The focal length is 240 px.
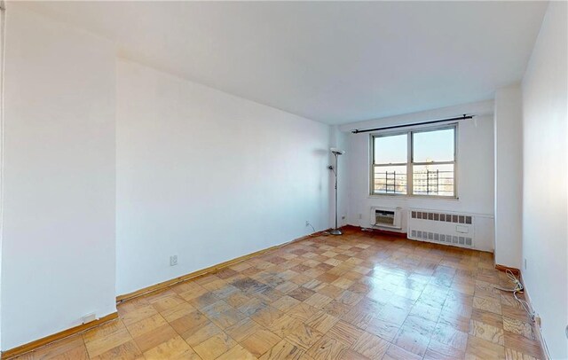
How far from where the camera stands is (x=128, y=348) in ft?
5.69

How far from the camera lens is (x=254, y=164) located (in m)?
3.74

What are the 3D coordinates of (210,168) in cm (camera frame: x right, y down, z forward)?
(-97, -16, 314)

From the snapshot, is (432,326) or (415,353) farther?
(432,326)

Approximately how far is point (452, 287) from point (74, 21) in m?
4.37

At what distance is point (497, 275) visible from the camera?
2.96 m

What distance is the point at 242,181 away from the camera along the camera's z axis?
3551 millimetres

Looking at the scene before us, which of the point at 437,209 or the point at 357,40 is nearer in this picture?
the point at 357,40

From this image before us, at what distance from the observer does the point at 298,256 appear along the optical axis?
3.69 meters

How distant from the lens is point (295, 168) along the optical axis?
4555 mm

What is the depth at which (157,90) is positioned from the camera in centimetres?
262

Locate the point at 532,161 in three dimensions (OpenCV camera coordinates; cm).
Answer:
(234, -17, 223)

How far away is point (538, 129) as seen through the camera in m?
1.98

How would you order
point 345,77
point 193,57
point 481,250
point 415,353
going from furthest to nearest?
1. point 481,250
2. point 345,77
3. point 193,57
4. point 415,353

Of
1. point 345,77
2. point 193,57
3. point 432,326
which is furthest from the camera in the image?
point 345,77

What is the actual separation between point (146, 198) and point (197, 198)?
0.59 metres

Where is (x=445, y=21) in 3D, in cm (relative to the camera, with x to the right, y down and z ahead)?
(121, -118, 176)

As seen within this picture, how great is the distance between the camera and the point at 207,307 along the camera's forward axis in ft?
7.49

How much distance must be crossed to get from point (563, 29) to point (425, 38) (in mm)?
811

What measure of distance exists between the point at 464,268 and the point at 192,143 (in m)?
3.98

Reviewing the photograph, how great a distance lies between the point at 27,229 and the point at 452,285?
158 inches

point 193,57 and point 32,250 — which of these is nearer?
point 32,250

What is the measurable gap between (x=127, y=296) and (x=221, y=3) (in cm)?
277
